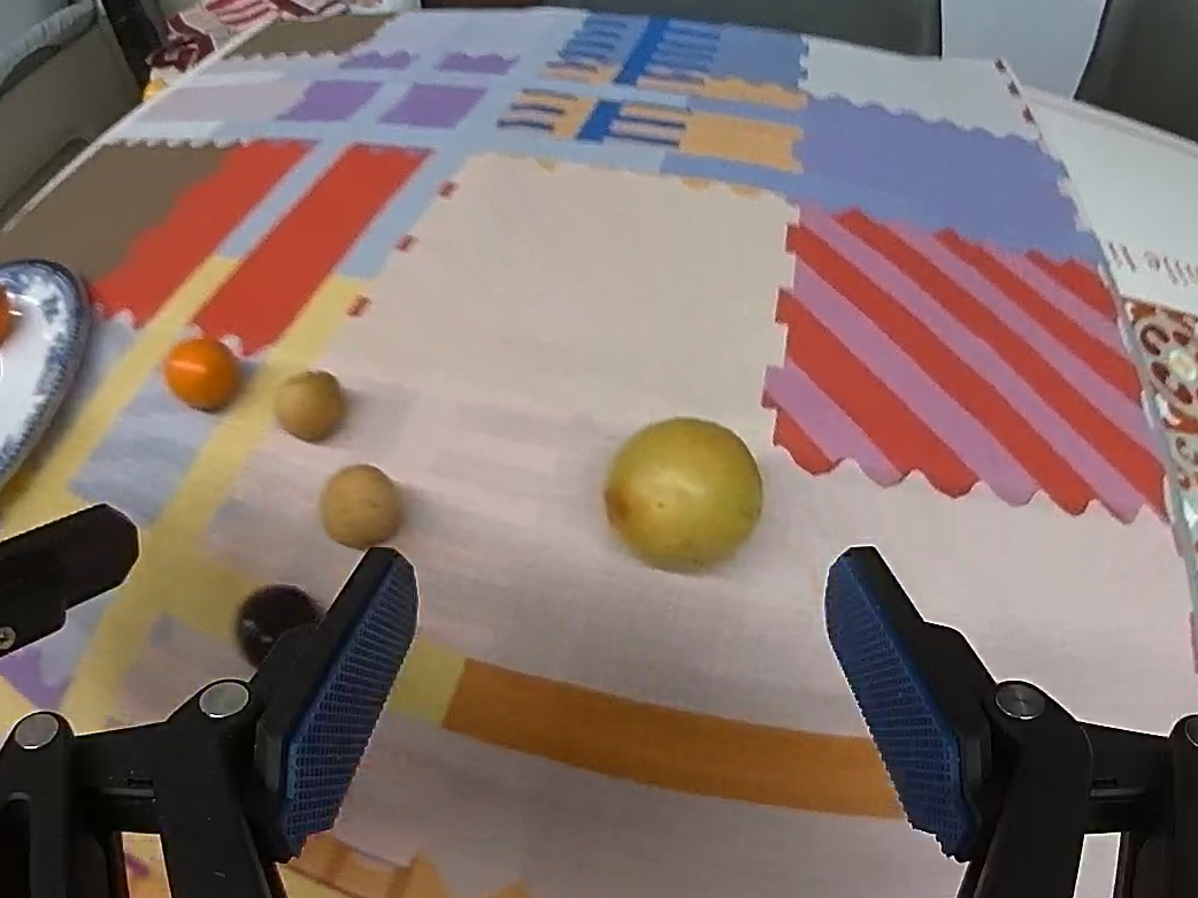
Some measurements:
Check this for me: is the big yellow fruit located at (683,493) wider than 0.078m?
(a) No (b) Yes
a
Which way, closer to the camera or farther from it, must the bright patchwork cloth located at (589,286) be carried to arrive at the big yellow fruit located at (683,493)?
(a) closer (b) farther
a
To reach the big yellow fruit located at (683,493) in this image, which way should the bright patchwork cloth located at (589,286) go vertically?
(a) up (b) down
b
